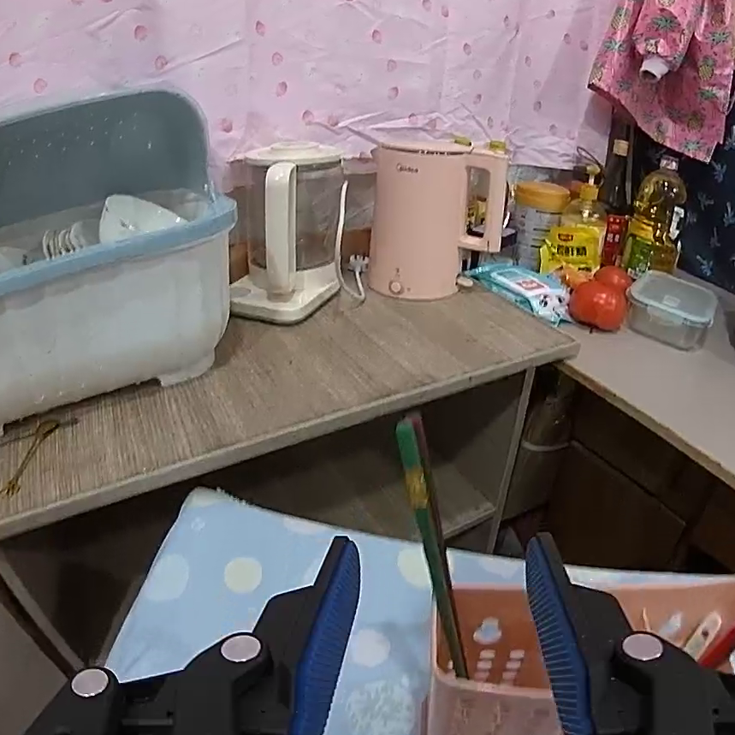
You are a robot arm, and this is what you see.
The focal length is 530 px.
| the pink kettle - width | 19.2 centimeters |
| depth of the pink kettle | 74.0 centimeters |
